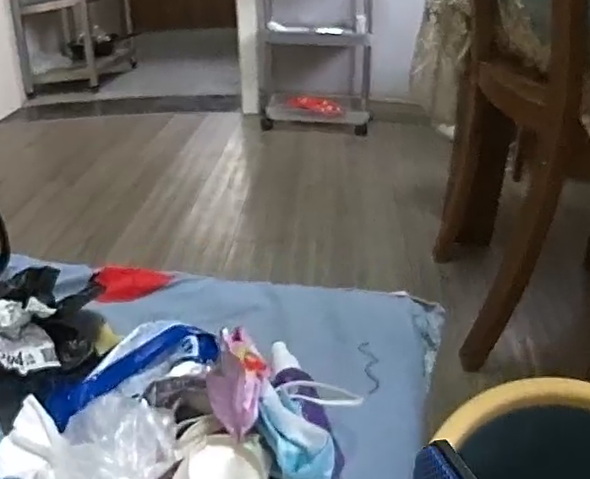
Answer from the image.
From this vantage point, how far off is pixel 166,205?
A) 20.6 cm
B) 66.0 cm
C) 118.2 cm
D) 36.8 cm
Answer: C)
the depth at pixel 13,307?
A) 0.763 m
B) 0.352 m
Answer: B)
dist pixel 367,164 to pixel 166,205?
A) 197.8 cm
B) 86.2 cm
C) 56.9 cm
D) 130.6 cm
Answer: C)
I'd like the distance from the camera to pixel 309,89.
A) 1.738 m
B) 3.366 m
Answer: A)
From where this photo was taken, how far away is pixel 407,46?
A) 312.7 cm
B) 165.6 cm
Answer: B)
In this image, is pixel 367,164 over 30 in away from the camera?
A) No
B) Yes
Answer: B)
